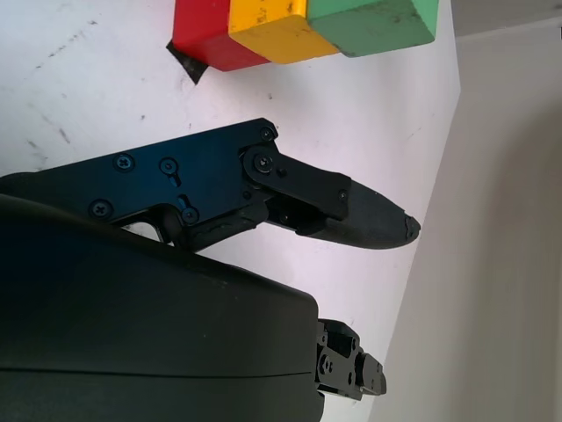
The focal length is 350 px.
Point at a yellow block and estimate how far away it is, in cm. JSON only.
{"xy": [272, 28], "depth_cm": 17.1}
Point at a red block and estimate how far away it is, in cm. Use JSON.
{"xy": [202, 37], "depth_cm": 19.9}
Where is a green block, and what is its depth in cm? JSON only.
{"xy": [362, 26], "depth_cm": 16.2}
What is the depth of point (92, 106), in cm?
17.8
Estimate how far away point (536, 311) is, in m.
0.816
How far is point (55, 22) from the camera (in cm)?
16.1
